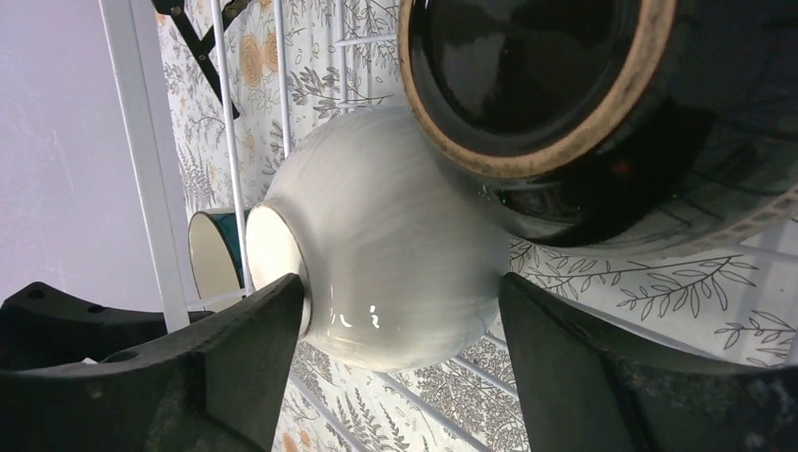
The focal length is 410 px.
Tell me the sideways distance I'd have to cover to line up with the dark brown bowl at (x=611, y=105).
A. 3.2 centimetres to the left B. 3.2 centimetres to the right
B. 3.2 centimetres to the right
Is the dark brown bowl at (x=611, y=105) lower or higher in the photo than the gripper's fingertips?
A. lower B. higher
B. higher
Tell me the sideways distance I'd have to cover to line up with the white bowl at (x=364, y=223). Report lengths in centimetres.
1.1 centimetres to the left
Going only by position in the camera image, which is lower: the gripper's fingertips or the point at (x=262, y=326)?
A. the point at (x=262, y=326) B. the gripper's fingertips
A. the point at (x=262, y=326)
